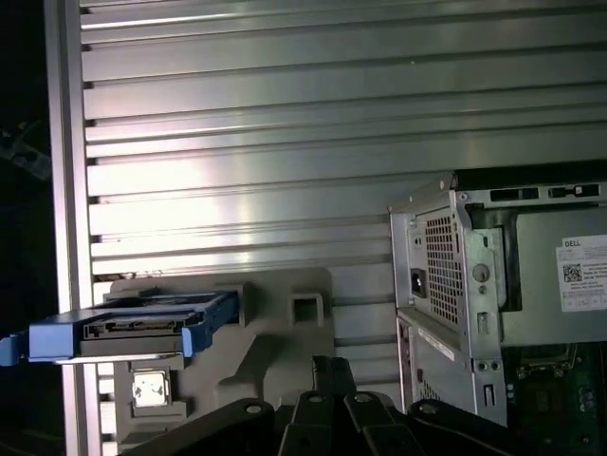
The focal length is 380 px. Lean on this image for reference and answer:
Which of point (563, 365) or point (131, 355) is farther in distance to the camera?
point (563, 365)

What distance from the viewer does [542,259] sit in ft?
0.70

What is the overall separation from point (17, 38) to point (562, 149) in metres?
1.58

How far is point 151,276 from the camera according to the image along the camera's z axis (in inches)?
14.69

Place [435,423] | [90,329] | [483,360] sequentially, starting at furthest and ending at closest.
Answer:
[90,329], [483,360], [435,423]

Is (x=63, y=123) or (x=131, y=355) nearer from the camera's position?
(x=131, y=355)

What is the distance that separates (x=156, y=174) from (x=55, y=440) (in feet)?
4.11

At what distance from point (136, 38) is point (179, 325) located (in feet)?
1.05

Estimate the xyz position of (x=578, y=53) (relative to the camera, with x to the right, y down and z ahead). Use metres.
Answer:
(0.278, -0.181, 0.376)

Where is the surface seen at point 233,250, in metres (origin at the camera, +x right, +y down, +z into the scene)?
(-0.069, 0.017, 0.374)

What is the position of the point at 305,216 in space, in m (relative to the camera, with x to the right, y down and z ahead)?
(0.002, -0.017, 0.374)

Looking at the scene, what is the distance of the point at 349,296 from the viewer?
14.56 inches

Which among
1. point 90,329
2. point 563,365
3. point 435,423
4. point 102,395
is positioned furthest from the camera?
point 102,395

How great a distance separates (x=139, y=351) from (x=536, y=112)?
1.351ft

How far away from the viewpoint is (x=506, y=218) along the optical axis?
0.21 m

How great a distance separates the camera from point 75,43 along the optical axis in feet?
1.26

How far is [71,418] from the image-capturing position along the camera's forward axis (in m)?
0.37

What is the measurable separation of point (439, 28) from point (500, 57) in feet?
0.22

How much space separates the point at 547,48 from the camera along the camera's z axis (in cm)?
37.6

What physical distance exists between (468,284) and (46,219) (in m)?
1.35

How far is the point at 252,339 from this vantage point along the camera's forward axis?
362 millimetres

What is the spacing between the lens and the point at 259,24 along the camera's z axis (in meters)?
0.38

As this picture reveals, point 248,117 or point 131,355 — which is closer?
point 131,355
